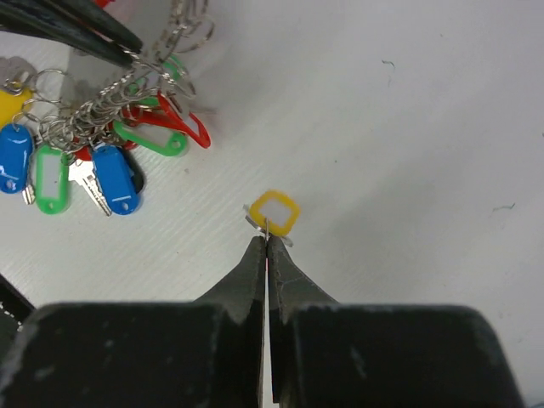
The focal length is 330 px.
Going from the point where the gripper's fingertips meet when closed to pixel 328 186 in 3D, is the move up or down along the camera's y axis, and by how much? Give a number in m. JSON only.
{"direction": "up", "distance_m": 0.030}

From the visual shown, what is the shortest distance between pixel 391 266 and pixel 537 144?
0.137 metres

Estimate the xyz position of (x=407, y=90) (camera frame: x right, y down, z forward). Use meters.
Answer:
(0.095, -0.080, 0.231)

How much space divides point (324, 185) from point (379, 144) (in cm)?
4.9

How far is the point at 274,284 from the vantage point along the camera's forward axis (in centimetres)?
9.2

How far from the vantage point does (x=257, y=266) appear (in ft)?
0.342

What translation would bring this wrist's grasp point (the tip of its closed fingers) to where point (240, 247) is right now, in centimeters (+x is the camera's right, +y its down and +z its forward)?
(-2.1, 1.4, 9.0)

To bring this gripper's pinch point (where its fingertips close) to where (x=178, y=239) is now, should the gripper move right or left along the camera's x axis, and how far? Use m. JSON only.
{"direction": "left", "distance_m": 0.066}

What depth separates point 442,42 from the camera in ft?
0.748

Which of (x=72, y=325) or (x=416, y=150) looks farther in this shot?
(x=416, y=150)

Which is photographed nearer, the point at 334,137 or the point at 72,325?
the point at 72,325

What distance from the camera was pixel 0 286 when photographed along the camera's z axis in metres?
0.238

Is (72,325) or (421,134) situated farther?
(421,134)

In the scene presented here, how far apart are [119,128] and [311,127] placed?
0.130m

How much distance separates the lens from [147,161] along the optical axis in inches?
9.10

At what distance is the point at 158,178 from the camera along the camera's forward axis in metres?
0.233

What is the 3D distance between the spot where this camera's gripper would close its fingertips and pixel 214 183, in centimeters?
9.9

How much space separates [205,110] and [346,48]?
10.6cm

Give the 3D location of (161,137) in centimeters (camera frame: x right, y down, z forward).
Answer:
(-7.5, -4.6, 22.5)

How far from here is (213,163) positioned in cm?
23.3

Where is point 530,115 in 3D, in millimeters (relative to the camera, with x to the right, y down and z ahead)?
(186, -64, 235)

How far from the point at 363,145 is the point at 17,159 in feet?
0.785

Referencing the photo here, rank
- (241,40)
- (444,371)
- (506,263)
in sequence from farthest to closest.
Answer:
(506,263)
(241,40)
(444,371)

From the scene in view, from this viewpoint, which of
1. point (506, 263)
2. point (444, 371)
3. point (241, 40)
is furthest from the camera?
point (506, 263)

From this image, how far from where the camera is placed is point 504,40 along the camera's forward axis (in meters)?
0.229

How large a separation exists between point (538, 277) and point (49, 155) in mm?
367

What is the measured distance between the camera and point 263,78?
0.746ft
